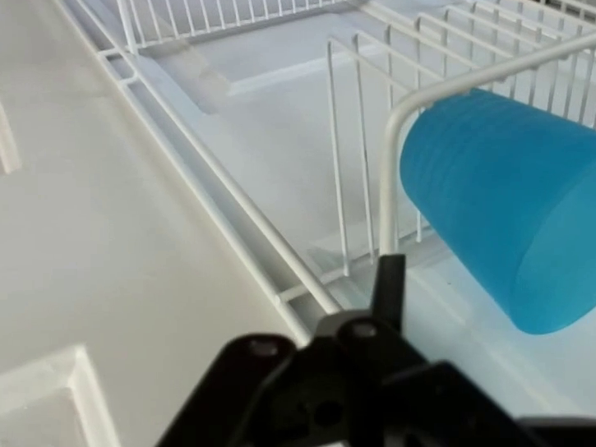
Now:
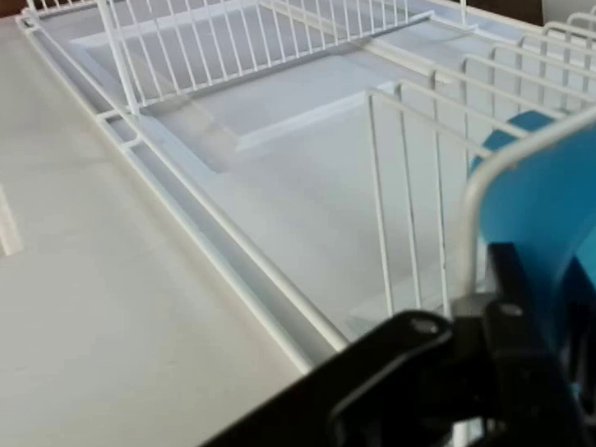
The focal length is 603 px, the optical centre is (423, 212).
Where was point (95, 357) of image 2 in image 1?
[82, 265]
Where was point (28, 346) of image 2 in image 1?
[22, 251]
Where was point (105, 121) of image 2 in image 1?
[105, 58]
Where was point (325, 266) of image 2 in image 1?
[296, 204]
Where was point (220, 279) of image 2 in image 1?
[199, 207]
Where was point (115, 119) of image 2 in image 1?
[115, 57]
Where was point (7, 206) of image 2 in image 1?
[9, 130]
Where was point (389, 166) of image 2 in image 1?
[367, 120]
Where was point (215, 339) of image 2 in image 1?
[190, 258]
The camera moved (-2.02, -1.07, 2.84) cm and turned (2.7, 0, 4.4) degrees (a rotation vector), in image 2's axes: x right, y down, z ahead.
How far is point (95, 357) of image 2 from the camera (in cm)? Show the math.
Match in image 1: (82, 265)
Lens distortion: small
With the camera's turn undone = (82, 265) rotated by (-2.7, 0, -4.4) degrees = (86, 320)
Disparity in y = 320 - 357 = -37 px
Pixels from centre = 320 - 212 = 108 px
Depth = (focal length * move down - pixels from centre * move ahead) / disparity = (603 * (-1.07) - 108 * 2.84) / (-37) = (-645.21 - 306.72) / (-37) = -951.93 / (-37) = 25.7 cm
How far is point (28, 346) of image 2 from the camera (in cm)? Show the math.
Match in image 1: (22, 251)
Lens distortion: small
With the camera's turn undone = (22, 251) rotated by (-2.7, 0, -4.4) degrees = (25, 310)
Disparity in y = 310 - 346 = -36 px
Pixels from centre = 310 - 212 = 98 px
Depth = (focal length * move down - pixels from centre * move ahead) / disparity = (603 * (-1.07) - 98 * 2.84) / (-36) = (-645.21 - 278.32) / (-36) = -923.53 / (-36) = 25.7 cm
